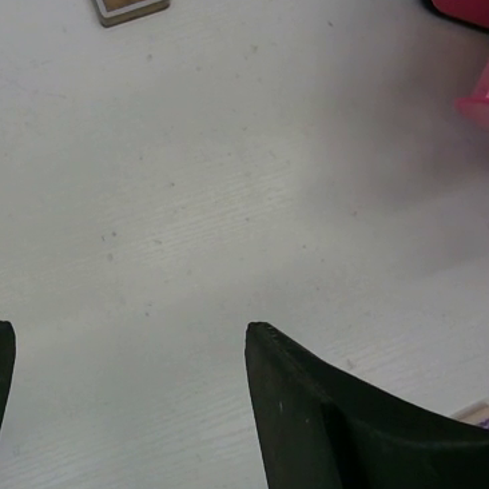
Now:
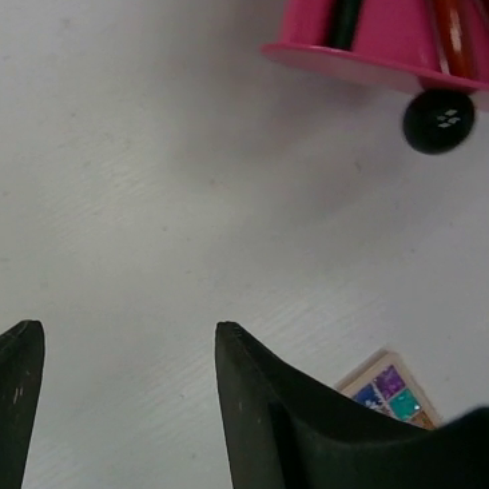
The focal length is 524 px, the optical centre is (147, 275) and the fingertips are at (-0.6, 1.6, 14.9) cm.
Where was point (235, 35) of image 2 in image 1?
[403, 89]
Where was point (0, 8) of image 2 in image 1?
[202, 26]
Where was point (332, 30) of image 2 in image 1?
out of view
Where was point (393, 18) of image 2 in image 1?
out of view
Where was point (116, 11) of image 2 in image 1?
[299, 47]
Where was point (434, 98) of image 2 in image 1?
out of view
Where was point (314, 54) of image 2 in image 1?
out of view
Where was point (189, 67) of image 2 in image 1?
[354, 108]
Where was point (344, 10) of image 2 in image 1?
out of view
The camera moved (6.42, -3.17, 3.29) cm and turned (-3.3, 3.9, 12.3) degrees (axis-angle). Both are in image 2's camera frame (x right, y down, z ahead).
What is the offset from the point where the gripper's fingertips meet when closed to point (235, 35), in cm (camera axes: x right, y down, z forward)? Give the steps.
Match in image 1: (403, 89)
Lens distortion: small
Corrected for the turn = (403, 89) rotated by (3.3, -3.9, -12.3) degrees = (318, 13)
Disparity in x = 318 - 235 = 83 px
Pixels from centre = 318 - 147 = 171 px
Depth = (focal length · move right - pixels from centre · move ahead) / disparity = (524 · 6.42 - 171 · 3.29) / 83 = (3364.08 - 562.59) / 83 = 2801.49 / 83 = 33.8 cm
Right of the camera ≈ 5.7 cm
Down from the camera ≈ -15.6 cm
From the fingertips = (right, down, depth) - fingertips = (5.7, -15.6, 33.8) - (-0.6, 1.6, 14.9) = (6.3, -17.2, 18.9) cm
If I closed now, would that point be between the fingertips? no
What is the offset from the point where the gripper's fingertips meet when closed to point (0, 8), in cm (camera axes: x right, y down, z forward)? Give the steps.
Match in image 1: (202, 26)
Lens distortion: small
Corrected for the turn = (202, 26) rotated by (3.3, -3.9, -12.3) degrees = (108, -14)
Disparity in x = 108 - 0 = 108 px
Pixels from centre = 108 - 147 = -39 px
Depth = (focal length · move right - pixels from centre · move ahead) / disparity = (524 · 6.42 - (-39) · 3.29) / 108 = (3364.08 - (-128.31)) / 108 = 3492.39 / 108 = 32.3 cm
Right of the camera ≈ -9.2 cm
Down from the camera ≈ -16.7 cm
From the fingertips = (right, down, depth) - fingertips = (-9.2, -16.7, 32.3) - (-0.6, 1.6, 14.9) = (-8.6, -18.3, 17.4) cm
If I closed now, would that point be between the fingertips? no
